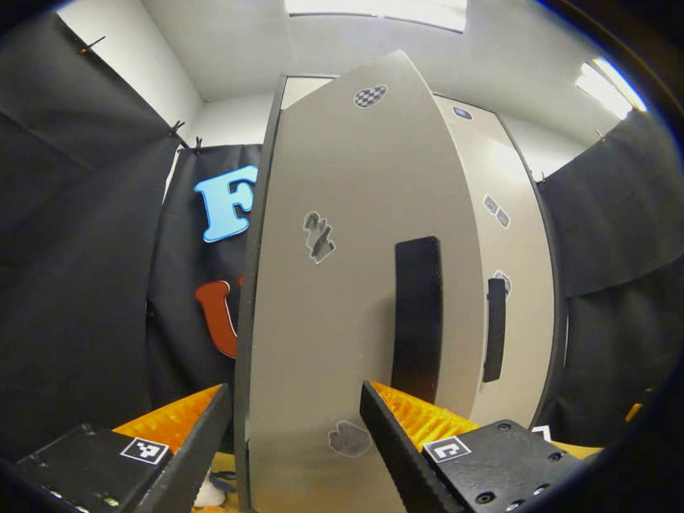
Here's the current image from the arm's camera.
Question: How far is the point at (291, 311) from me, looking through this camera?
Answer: 11.6 inches

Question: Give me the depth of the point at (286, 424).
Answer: 10.2 inches

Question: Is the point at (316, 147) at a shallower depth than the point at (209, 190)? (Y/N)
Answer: Y

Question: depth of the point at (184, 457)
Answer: 2.2 inches

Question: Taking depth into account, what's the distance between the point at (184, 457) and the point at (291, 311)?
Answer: 9.4 inches

